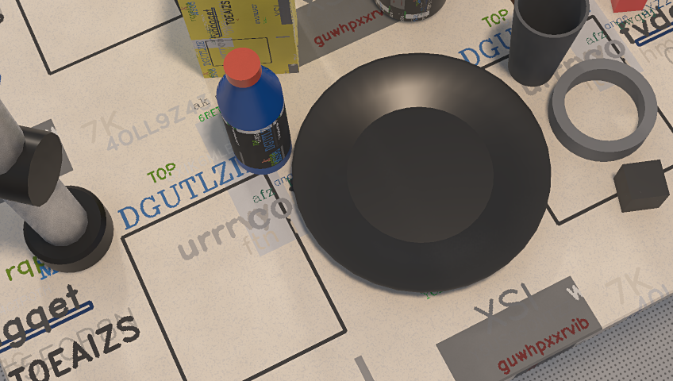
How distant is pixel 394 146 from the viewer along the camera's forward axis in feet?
3.016

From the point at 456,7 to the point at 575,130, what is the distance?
184 mm

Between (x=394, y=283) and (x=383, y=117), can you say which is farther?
(x=383, y=117)

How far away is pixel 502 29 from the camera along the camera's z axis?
966 millimetres

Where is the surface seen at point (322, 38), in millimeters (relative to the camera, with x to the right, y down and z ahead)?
(-14, -155, 968)

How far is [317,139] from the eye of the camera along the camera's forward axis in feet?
2.995

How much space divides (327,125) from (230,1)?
161 mm

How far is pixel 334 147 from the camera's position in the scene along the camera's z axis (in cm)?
91.5

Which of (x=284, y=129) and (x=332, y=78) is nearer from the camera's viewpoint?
(x=284, y=129)

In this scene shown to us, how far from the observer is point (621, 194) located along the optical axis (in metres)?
0.888

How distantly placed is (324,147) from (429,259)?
14.9 cm

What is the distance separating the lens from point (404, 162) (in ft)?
2.995

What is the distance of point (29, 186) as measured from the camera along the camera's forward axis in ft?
2.316

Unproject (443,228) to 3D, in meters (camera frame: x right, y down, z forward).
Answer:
(0.100, 0.036, 0.888)

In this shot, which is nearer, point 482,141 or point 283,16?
point 283,16

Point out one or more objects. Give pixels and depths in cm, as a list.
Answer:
- cube [641, 186]: 86.4 cm
- plate [421, 172]: 90.9 cm
- cup [540, 48]: 85.8 cm

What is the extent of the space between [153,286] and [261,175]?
0.481 ft

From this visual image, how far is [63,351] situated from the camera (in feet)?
2.825
